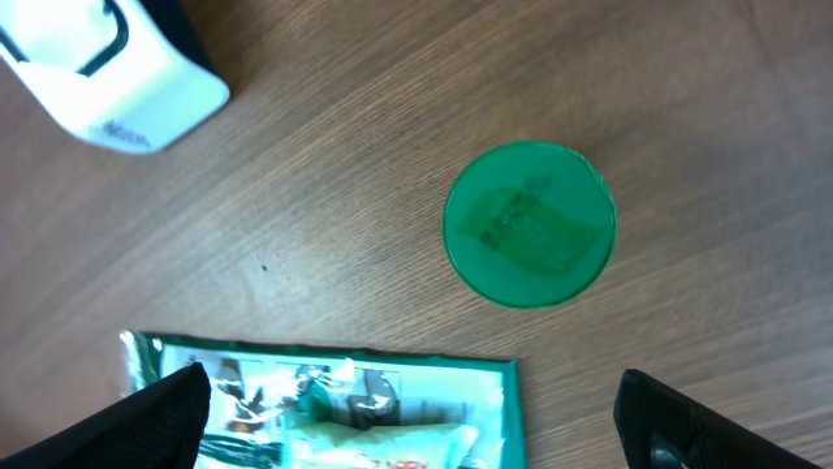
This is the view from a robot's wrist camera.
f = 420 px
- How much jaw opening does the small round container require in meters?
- Something like 0.063 m.
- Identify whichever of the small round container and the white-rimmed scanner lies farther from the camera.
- The white-rimmed scanner is more distant.
